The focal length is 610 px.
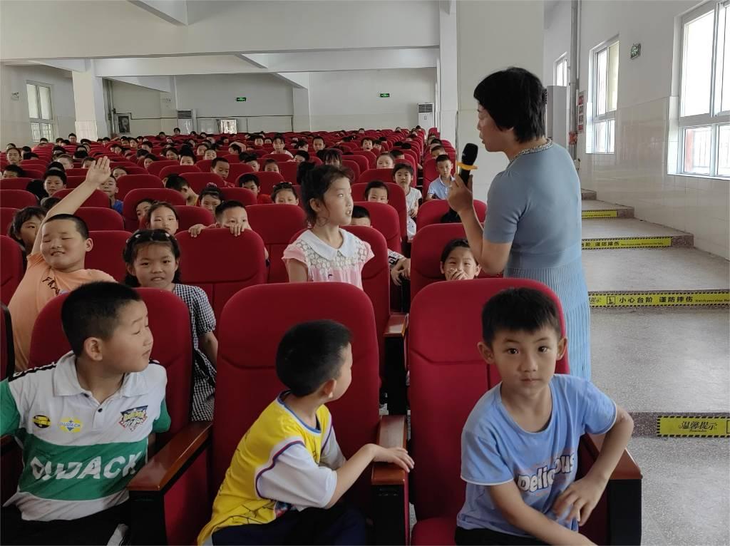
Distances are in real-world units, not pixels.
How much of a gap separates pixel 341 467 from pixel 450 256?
126cm

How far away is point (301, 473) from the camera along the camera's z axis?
1300mm

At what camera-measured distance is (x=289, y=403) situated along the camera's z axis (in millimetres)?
1388

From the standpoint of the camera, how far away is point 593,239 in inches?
218

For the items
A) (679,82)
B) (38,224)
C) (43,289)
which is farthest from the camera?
(679,82)

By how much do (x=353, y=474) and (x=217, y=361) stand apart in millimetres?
528

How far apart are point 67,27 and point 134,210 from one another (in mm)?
11054

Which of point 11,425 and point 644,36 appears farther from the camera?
point 644,36

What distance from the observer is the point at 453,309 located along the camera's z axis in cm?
166

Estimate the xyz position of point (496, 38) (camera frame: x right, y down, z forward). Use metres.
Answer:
(1.24, -2.21, 5.73)

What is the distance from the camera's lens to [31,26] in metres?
13.2

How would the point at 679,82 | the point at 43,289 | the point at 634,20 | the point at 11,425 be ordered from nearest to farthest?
the point at 11,425 → the point at 43,289 → the point at 679,82 → the point at 634,20

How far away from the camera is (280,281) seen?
3.16m

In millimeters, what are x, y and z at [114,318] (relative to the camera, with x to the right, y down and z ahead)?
(-600, 108, 1462)

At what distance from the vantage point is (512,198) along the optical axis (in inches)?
63.0

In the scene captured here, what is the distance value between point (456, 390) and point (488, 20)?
4.97m

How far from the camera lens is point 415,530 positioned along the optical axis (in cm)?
143

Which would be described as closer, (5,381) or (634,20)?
(5,381)

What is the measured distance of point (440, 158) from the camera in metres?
5.81

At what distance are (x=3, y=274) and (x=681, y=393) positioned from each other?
2939 millimetres

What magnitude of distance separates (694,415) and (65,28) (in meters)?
14.4

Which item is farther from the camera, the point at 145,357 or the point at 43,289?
the point at 43,289

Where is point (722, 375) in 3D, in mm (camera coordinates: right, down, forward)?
(1673, 479, 2855)
